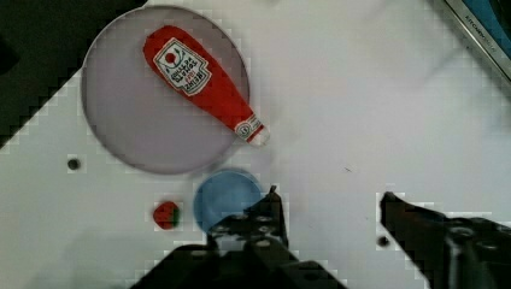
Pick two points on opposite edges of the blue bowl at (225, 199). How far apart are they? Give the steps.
Actual size ≈ 10.0 cm
Edge pixels: (194, 211), (254, 178)
Size in the image = sqrt((254 - 194)^2 + (211 - 178)^2) = 68 px
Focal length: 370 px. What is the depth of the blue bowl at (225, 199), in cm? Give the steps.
Distance from the camera = focal length * actual size / size in the image = 370 * 10.0 / 68 = 54.4 cm
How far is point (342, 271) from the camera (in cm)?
55.8
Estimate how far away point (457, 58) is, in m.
0.576
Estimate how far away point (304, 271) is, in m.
0.087
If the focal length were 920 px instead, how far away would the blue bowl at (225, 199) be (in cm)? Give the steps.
Distance from the camera = focal length * actual size / size in the image = 920 * 10.0 / 68 = 135.3 cm
